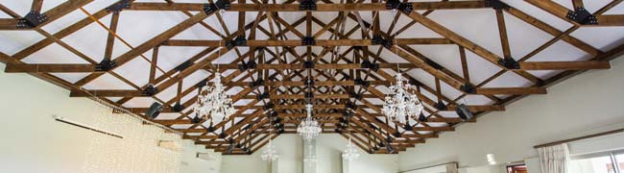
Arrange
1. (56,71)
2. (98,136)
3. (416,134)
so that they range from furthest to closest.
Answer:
(416,134) > (98,136) > (56,71)

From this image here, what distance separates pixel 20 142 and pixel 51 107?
2.69ft

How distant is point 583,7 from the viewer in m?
3.61

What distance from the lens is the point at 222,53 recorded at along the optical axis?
6059mm

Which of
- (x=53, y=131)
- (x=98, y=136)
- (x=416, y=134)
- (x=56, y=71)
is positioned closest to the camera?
(x=56, y=71)

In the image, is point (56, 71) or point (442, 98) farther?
point (442, 98)

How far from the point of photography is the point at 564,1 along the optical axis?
4070 mm

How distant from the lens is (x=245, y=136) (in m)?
13.1

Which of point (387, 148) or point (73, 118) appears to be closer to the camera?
point (73, 118)

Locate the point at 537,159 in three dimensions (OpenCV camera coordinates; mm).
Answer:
(4672, 1504, 6449)

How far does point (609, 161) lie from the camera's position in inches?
207

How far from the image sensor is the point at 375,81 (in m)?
7.81

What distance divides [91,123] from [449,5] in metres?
7.41

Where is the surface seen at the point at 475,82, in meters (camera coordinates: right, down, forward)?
(3.63, -0.10, 6.89)

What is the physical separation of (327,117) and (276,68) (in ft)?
20.4

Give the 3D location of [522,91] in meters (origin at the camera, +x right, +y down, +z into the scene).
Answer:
(3.95, 0.10, 5.83)

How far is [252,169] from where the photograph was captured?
49.6 ft

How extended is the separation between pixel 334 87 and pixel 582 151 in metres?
7.71

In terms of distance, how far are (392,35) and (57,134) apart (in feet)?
22.9

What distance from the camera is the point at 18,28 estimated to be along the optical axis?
3676 millimetres

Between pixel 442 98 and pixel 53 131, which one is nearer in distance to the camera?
pixel 53 131

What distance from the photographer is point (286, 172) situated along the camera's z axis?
14.6m

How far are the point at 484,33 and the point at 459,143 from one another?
5.43 m
